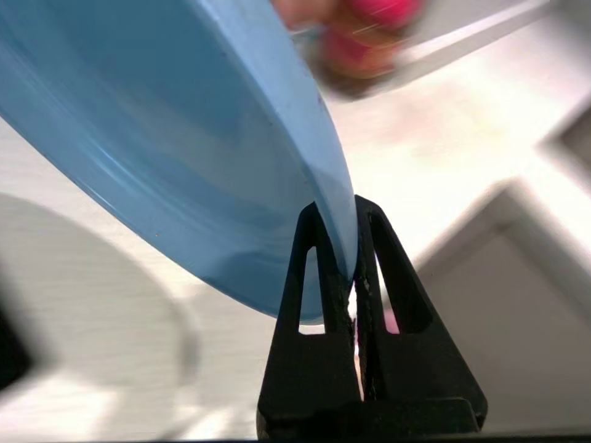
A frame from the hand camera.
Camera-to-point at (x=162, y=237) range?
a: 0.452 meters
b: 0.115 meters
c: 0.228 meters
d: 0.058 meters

c

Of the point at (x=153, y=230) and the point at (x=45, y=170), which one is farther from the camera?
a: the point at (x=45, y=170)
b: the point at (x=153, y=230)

a

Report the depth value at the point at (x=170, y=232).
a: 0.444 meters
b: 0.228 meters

b

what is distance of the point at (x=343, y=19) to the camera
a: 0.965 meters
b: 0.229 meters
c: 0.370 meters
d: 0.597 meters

c

